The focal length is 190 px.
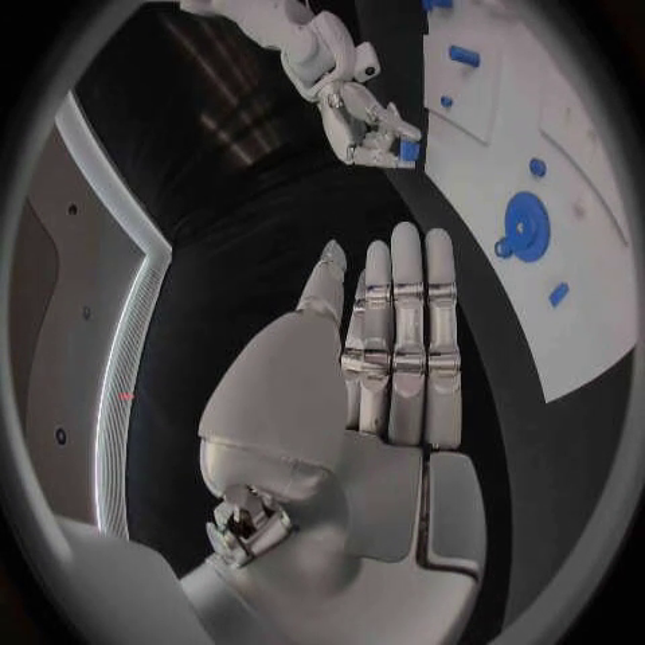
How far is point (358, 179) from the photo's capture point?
1045 mm

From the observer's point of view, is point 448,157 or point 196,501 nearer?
point 448,157

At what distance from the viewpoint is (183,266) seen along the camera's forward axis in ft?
3.75

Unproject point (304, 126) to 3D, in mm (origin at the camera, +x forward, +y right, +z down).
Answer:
(983, -147, -1074)

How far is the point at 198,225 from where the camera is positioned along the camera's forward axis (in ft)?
4.24

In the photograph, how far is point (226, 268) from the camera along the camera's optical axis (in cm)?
97.4

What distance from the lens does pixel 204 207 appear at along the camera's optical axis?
1236 millimetres

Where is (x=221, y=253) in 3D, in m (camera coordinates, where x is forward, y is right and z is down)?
(1.059, -0.685, -0.365)

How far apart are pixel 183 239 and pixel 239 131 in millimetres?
920

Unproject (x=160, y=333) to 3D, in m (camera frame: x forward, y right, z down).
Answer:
(0.908, -1.076, 0.057)

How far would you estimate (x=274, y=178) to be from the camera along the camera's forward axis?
1.22m

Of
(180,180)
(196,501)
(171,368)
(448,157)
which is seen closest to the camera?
(448,157)

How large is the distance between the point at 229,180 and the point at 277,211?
56.4 centimetres

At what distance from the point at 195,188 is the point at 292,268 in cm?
112.2

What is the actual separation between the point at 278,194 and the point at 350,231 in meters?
0.67

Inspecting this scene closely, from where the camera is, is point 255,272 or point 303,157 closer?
point 255,272

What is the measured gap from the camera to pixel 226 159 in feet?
3.42

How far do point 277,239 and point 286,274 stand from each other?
24.3 cm

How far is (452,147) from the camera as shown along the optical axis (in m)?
0.19

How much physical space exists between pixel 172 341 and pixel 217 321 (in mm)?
366

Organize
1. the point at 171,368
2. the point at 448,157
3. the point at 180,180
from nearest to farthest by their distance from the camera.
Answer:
the point at 448,157 → the point at 171,368 → the point at 180,180

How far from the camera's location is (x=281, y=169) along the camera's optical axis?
48.20 inches

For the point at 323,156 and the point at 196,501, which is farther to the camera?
the point at 323,156
